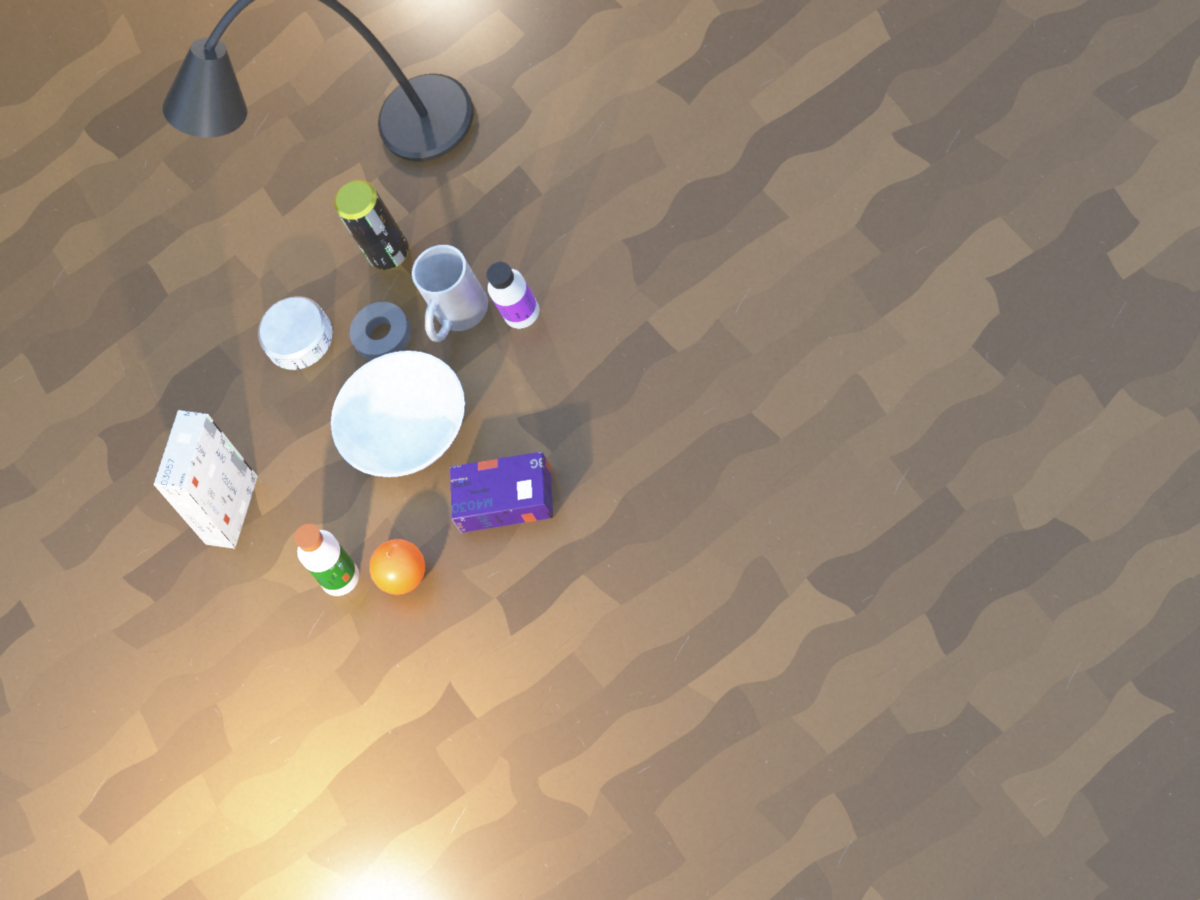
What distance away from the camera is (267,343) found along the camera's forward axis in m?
4.133

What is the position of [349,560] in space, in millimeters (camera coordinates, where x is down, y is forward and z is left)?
(127, 3975, 288)

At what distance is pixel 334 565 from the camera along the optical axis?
12.927 feet

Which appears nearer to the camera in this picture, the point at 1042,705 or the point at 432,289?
the point at 1042,705

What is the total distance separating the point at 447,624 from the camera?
12.947ft

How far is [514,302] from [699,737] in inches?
22.85

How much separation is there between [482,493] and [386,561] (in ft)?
0.445

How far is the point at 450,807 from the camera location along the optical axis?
3.846 meters

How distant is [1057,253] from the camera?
12.968ft

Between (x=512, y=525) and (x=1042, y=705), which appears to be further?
(x=512, y=525)

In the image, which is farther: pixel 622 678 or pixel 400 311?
pixel 400 311

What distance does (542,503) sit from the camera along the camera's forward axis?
393.8 centimetres

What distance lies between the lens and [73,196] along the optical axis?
434.5cm

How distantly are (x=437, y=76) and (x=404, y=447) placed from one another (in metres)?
0.500

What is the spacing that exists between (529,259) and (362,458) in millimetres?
319

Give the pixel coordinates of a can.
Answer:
(371,224)

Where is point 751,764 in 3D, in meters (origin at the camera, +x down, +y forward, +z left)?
(0.343, 3.776, -0.165)

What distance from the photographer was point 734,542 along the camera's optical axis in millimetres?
3898
